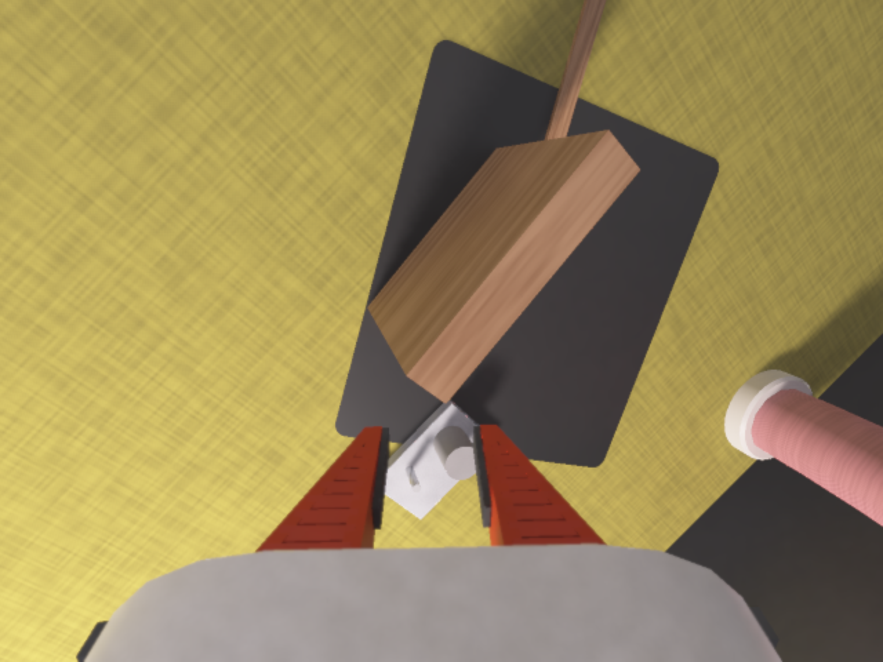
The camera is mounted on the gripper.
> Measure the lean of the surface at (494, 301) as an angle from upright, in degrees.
90
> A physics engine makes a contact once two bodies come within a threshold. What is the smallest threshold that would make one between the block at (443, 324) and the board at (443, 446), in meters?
0.07
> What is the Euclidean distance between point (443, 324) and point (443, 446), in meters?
0.16
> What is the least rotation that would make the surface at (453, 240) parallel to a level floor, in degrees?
90
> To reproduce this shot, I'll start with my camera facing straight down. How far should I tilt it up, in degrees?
23
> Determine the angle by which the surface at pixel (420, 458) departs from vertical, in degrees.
90
